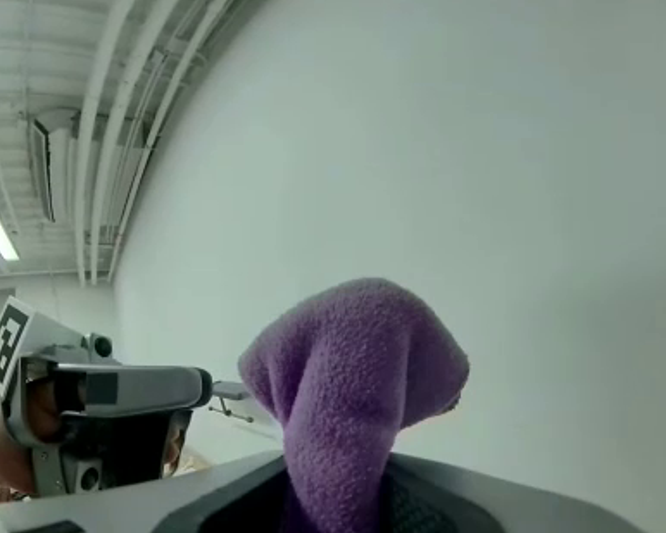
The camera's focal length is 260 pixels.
shallower of the purple cloth seen at 351,388 and the point at 130,245: The purple cloth seen at 351,388.
the point at 515,176 observed depth: 30.7 cm.
range to the point at 138,299: 166.6 cm.
estimated 3D distance, the purple cloth seen at 351,388 to the point at 402,349: 2.1 cm.
range to the point at 516,445: 26.1 cm.
depth separation the point at 402,349 to the point at 492,244: 24.5 cm.
